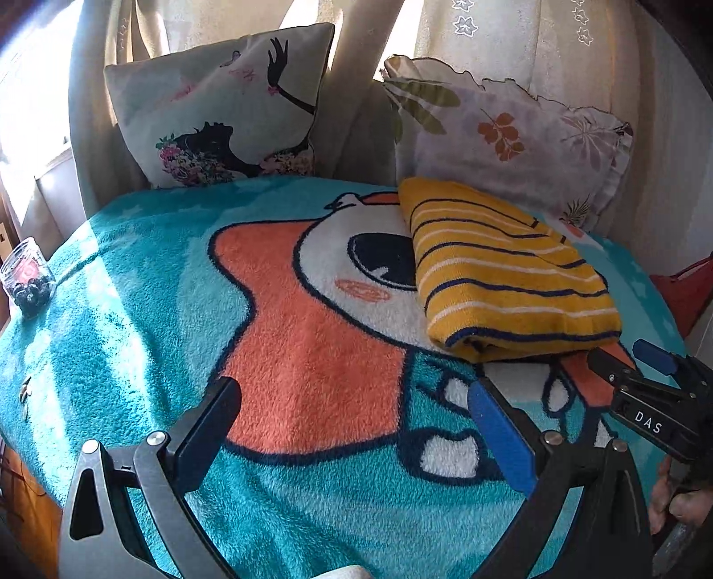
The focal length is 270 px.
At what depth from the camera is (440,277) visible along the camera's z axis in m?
0.19

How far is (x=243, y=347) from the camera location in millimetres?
193

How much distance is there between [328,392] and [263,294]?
10.9 cm

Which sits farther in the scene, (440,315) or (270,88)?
(270,88)

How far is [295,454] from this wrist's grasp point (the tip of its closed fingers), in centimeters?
6.6

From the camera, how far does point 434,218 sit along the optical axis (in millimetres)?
246

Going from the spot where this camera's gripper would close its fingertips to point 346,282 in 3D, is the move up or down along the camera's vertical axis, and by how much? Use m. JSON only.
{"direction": "up", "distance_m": 0.050}

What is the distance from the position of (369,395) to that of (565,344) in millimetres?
166

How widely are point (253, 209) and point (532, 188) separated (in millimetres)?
445

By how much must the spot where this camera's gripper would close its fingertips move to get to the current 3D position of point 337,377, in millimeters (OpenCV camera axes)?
(-12, 18, 51)

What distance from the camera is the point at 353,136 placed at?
0.41m

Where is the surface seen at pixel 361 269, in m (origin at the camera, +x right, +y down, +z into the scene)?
(0.007, -0.029, 0.265)

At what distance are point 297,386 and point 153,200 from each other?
437 mm

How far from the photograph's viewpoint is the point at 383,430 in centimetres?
15.8

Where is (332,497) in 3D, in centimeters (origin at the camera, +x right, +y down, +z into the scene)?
(-1.2, 11.1, 12.4)

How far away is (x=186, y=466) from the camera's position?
2.31 inches

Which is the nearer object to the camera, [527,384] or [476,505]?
[476,505]

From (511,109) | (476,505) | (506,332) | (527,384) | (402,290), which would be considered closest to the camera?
(476,505)

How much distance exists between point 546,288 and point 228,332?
0.26 metres

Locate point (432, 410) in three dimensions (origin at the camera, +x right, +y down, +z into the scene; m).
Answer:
(0.052, 0.075, 0.169)

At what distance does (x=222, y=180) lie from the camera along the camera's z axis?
0.39 meters

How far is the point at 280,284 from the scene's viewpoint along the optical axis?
24.3 centimetres

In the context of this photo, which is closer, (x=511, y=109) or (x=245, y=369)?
(x=245, y=369)

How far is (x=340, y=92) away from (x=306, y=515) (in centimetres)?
49.5

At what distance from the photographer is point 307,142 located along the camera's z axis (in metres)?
0.38

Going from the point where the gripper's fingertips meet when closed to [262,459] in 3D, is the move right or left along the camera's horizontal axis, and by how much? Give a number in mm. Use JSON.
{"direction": "left", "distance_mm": 54}

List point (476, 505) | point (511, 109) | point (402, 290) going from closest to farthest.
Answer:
point (476, 505) < point (402, 290) < point (511, 109)
